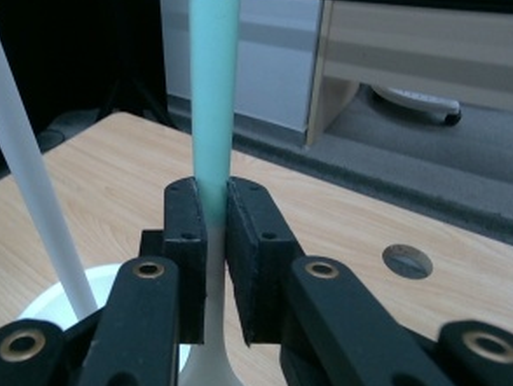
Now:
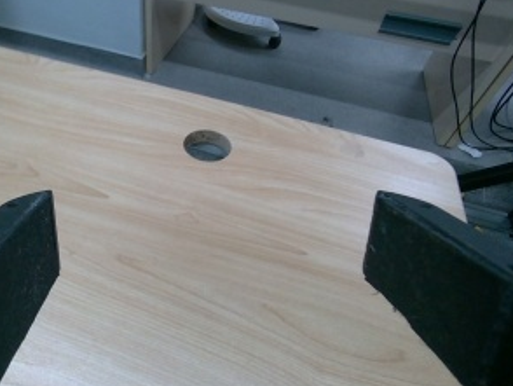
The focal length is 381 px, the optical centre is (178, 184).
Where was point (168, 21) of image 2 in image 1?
[333, 97]
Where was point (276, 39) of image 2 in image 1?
[455, 116]
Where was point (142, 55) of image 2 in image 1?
[303, 128]
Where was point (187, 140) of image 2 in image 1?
[385, 252]
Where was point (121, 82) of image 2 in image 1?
[318, 186]
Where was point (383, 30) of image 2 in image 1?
out of view
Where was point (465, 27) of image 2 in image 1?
out of view
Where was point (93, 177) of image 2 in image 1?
hidden
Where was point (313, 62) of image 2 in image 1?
[502, 143]
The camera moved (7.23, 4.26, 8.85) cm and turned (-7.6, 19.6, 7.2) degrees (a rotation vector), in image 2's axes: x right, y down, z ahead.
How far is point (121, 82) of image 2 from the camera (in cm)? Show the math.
In image 1: (318, 186)
Lens distortion: small
Corrected for the turn = (318, 186) rotated by (7.6, -19.6, -7.2) degrees = (179, 128)
Disparity in x = 179 − 121 = 58 px
Pixels from centre = 179 − 178 = 1 px
Depth = (focal length × move right − pixels from centre × move ahead) ÷ disparity = (381 × 7.23 − 1 × 8.85) ÷ 58 = (2754.63 − 8.85) ÷ 58 = 2745.78 ÷ 58 = 47.3 cm
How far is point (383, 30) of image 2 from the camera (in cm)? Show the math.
In image 1: out of view, so can't triangulate
Depth by eye ≈ 117.3 cm
